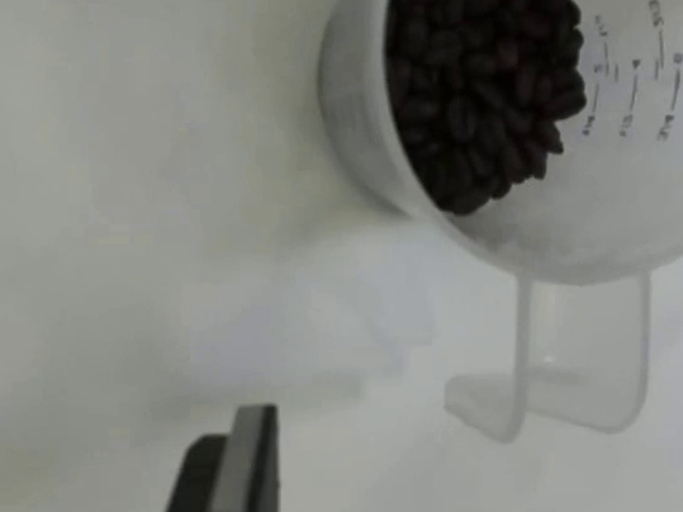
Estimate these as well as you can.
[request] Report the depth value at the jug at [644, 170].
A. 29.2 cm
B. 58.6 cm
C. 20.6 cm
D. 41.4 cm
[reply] C
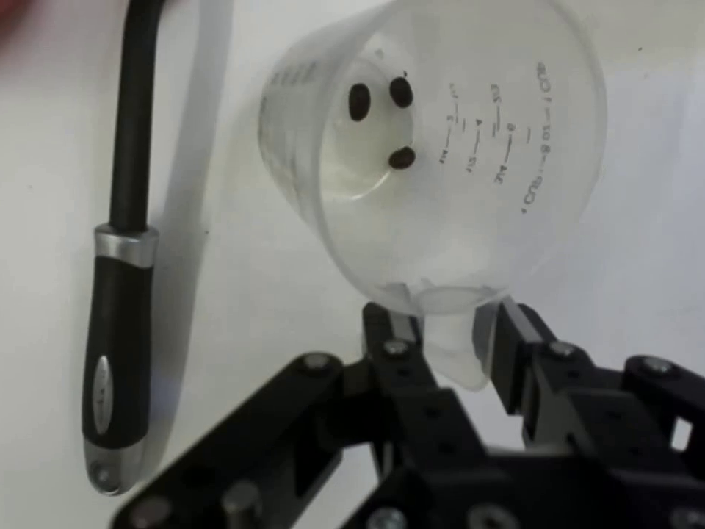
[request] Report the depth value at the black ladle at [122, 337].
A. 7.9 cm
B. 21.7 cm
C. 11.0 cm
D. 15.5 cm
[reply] B
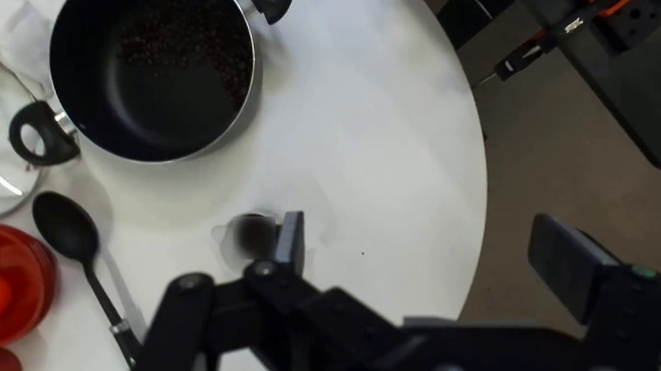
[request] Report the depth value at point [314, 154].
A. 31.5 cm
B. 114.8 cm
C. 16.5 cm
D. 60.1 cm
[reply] D
